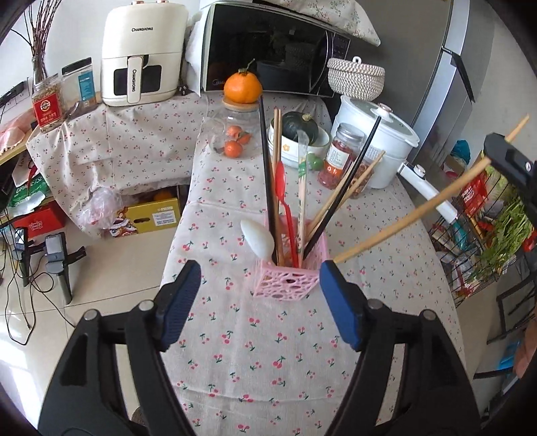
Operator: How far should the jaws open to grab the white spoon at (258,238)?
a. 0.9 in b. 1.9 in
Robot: a.
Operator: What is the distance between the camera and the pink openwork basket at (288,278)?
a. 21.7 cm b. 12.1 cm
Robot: a.
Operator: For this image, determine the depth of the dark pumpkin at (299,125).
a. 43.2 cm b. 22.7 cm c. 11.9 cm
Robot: a.
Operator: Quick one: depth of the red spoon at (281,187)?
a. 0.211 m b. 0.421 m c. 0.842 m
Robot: a.
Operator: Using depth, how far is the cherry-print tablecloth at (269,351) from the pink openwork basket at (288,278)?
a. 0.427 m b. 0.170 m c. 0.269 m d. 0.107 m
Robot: d.
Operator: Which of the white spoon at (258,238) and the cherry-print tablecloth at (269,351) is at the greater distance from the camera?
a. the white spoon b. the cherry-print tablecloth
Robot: b.
